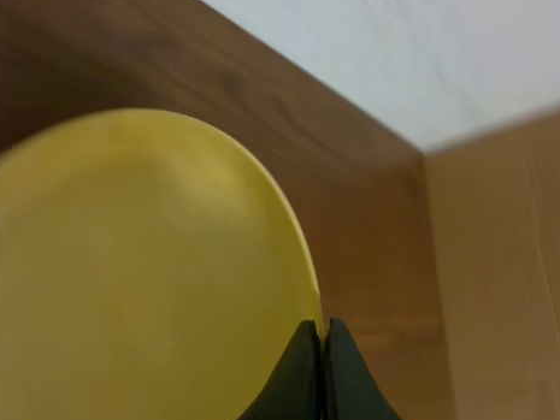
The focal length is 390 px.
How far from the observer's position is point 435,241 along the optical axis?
2.254 ft

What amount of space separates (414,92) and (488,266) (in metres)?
0.311

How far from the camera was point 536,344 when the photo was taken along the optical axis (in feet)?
1.809

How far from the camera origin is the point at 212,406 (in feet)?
0.408

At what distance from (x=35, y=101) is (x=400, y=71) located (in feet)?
1.376

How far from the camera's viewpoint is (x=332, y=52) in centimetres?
48.5

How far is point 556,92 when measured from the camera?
0.542 m

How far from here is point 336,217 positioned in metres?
0.503

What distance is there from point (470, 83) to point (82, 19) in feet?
1.569

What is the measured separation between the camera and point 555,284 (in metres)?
0.547

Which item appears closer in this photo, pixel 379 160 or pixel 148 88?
pixel 148 88

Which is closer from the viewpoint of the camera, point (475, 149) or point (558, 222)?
point (558, 222)

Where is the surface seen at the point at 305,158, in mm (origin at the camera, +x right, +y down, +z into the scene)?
(32, -64, 484)

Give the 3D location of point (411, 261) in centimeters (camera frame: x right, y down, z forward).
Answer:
(21.5, 8.4, 62.0)

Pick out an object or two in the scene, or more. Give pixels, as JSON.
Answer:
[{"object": "pale yellow plate", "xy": [117, 272]}]

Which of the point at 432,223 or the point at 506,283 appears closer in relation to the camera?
the point at 506,283

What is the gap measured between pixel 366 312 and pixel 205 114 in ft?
1.024

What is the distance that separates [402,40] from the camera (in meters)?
0.462
